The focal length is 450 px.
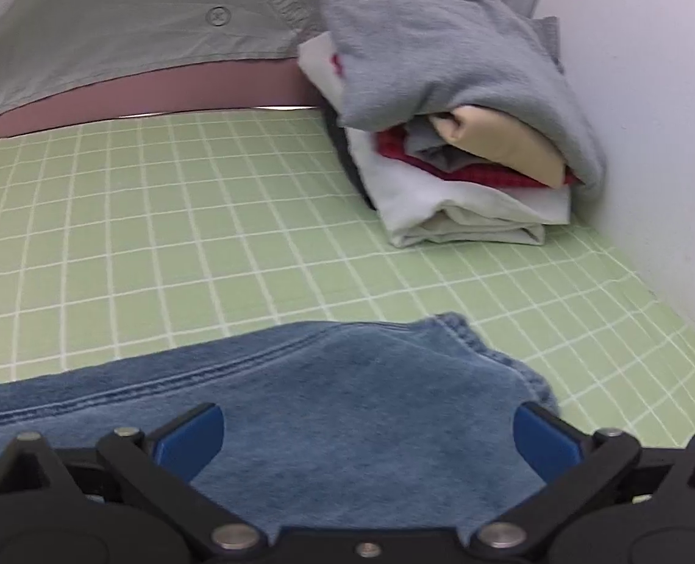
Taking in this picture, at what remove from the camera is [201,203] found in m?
0.398

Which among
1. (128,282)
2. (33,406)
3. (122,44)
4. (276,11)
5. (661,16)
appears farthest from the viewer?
(276,11)

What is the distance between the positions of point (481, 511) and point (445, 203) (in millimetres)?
249

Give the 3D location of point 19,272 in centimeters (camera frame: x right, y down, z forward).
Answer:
(-26.0, -0.9, 29.1)

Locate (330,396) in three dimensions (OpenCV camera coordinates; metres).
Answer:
(-0.011, 0.070, 0.271)

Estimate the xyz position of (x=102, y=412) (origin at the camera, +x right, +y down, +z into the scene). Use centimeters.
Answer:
(-14.3, 7.4, 22.9)

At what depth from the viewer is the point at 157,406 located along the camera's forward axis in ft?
0.793

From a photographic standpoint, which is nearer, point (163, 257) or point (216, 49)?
point (163, 257)

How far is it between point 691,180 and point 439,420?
40.1 centimetres

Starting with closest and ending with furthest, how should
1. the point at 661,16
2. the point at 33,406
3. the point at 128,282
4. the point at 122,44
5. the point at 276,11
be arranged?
the point at 33,406 → the point at 128,282 → the point at 661,16 → the point at 122,44 → the point at 276,11

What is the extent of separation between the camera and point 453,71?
0.335 meters

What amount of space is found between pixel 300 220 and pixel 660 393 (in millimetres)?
373

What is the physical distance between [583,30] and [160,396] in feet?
2.034

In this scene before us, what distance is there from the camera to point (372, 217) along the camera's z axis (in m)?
0.435

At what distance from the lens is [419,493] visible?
0.234m

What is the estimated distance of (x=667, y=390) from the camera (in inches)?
13.44

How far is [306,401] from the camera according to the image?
0.266 metres

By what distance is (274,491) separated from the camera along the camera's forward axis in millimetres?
221

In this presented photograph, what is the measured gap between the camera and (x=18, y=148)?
412 mm

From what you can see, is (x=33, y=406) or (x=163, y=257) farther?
(x=163, y=257)

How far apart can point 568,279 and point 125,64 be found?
578mm

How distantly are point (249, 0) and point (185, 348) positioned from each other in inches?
18.06

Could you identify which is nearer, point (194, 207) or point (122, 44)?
point (194, 207)
